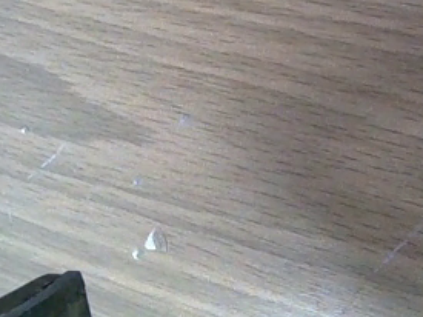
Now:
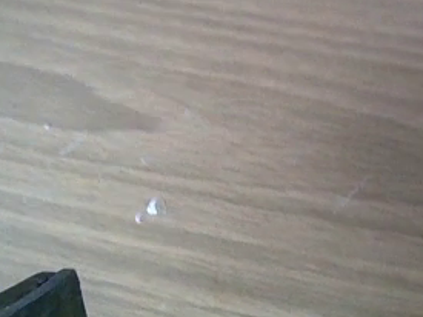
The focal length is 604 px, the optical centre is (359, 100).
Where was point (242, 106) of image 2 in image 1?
[249, 117]
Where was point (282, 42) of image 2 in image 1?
[297, 26]
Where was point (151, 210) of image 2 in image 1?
[149, 245]
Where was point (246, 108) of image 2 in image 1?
[255, 119]
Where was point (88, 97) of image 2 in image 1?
[65, 95]
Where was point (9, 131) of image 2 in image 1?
out of view
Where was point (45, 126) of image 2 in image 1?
[21, 130]
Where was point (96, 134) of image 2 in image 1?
[78, 143]
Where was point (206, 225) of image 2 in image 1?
[216, 271]
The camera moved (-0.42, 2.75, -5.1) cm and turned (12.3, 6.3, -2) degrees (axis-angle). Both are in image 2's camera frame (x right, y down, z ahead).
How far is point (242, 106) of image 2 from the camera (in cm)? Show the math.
Same point in image 1: (249, 117)
Lens distortion: small
With the camera's turn undone = (249, 117) rotated by (-12.3, -6.3, 2) degrees = (171, 247)
Disparity in y = 247 - 106 = 141 px
Pixels from centre = 247 - 100 = 147 px
Depth = (focal length * move down - pixels from centre * move ahead) / disparity = (604 * 2.75 - 147 * (-5.1)) / 141 = (1661 - (-749.7)) / 141 = 2410.7 / 141 = 17.1 cm
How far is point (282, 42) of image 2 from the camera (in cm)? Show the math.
Same point in image 1: (297, 26)
Lens distortion: small
With the camera's turn undone = (297, 26) rotated by (-12.3, -6.3, 2) degrees = (229, 153)
Disparity in y = 153 - 42 = 111 px
Pixels from centre = 153 - 100 = 53 px
Depth = (focal length * move down - pixels from centre * move ahead) / disparity = (604 * 2.75 - 53 * (-5.1)) / 111 = (1661 - (-270.3)) / 111 = 1931.3 / 111 = 17.4 cm
